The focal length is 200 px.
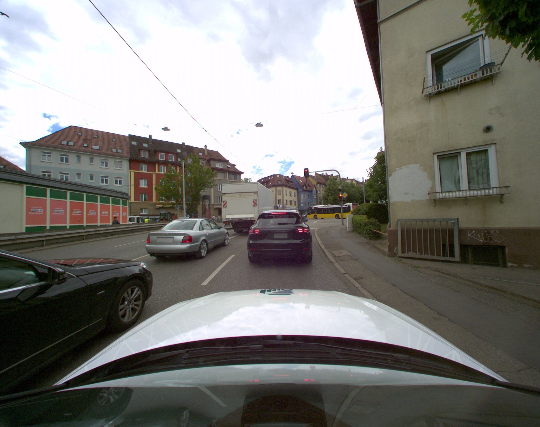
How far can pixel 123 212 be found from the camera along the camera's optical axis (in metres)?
18.5

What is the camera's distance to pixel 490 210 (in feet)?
16.8

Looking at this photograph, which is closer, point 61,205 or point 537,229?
point 537,229

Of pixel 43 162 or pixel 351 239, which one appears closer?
pixel 351 239

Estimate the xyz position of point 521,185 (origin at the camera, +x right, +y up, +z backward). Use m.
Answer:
(5.92, 0.63, -4.82)

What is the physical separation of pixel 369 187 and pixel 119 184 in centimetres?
5285

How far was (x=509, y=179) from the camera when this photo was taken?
16.2 feet

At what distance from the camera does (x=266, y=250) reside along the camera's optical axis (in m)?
5.66

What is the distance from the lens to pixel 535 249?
15.1ft

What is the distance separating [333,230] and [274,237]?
938 cm

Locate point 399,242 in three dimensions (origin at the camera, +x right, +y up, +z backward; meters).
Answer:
(3.77, -0.89, -6.04)

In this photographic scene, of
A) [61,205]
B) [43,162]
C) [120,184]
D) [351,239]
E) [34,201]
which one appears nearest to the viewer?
[351,239]

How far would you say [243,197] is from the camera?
1345 cm

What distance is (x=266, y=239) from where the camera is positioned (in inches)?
224

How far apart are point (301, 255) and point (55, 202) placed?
15.8 meters

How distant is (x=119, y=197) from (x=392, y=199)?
2081cm

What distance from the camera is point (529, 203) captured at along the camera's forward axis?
15.6 feet

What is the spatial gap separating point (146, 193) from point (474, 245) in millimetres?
51831

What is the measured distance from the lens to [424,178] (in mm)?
5860

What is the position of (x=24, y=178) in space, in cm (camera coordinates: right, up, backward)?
(-1333, 179, -1080)

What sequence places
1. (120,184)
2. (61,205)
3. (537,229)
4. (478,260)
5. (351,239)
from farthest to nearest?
(120,184) → (61,205) → (351,239) → (478,260) → (537,229)

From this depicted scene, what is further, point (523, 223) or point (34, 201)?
point (34, 201)

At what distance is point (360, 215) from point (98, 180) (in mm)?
48748
